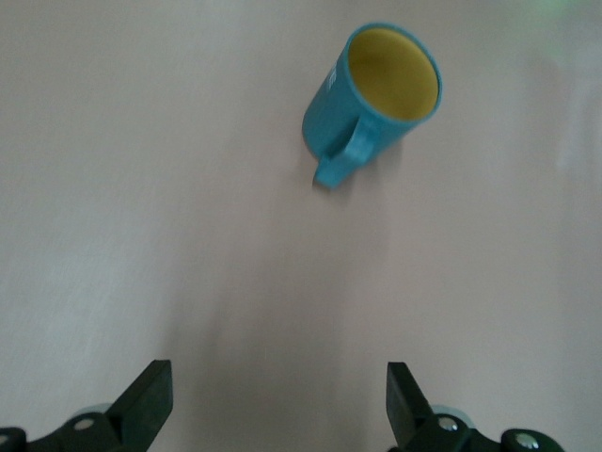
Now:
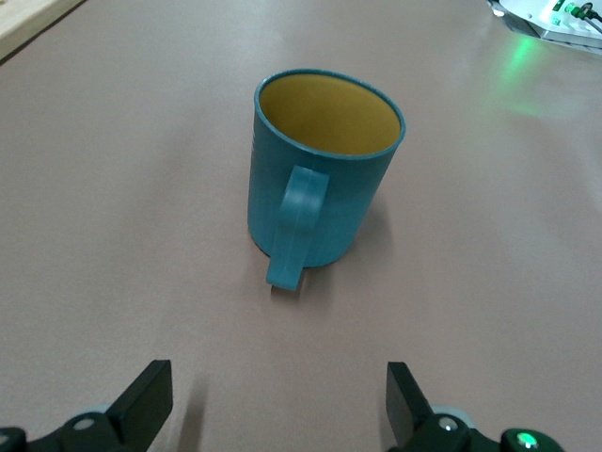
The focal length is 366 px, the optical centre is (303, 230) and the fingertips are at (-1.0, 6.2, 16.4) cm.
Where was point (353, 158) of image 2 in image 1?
[400, 123]
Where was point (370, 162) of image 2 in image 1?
[409, 126]
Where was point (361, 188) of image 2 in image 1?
[396, 138]
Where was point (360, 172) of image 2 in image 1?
[400, 131]
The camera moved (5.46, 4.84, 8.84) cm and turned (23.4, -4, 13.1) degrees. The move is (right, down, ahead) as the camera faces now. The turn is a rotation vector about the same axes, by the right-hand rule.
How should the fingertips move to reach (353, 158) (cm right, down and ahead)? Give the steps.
In image 1: (400, 123)
Lens distortion: small
Corrected for the turn = (400, 123) rotated by (-23.4, 4, -13.1) degrees = (414, 252)
Shift in y = 252 - 158 = 94 px
Pixels from centre = 252 - 230 = 22 px
Depth = (focal length × move down - pixels from centre × move ahead) / shift = (366 × 4.84 - 22 × 8.84) / 94 = (1771.44 - 194.48) / 94 = 1576.96 / 94 = 16.8 cm
Right of the camera = (x - centre x) × depth / focal length = (353 - 303) × 16.8 / 366 = 2.3 cm
Down from the camera = (y - centre y) × depth / focal length = (158 - 230) × 16.8 / 366 = -3.3 cm
Offset = (right, down, depth) - fingertips = (2.3, -3.3, 16.8) - (-1.0, 6.2, 16.4) = (3.3, -9.5, 0.4) cm
Would the fingertips close on that exact spot? no
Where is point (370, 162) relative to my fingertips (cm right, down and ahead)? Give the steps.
In image 1: (409, 126)
Lens distortion: small
Corrected for the turn = (409, 126) rotated by (-23.4, 4, -13.1) degrees = (423, 253)
Shift in y = 253 - 162 = 91 px
Pixels from centre = 253 - 230 = 23 px
Depth = (focal length × move down - pixels from centre × move ahead) / shift = (366 × 4.84 - 23 × 8.84) / 91 = (1771.44 - 203.32) / 91 = 1568.12 / 91 = 17.2 cm
Right of the camera = (x - centre x) × depth / focal length = (370 - 303) × 17.2 / 366 = 3.1 cm
Down from the camera = (y - centre y) × depth / focal length = (162 - 230) × 17.2 / 366 = -3.2 cm
Offset = (right, down, depth) - fingertips = (3.1, -3.2, 17.2) - (-1.0, 6.2, 16.4) = (4.1, -9.4, 0.8) cm
Would the fingertips close on that exact spot? no
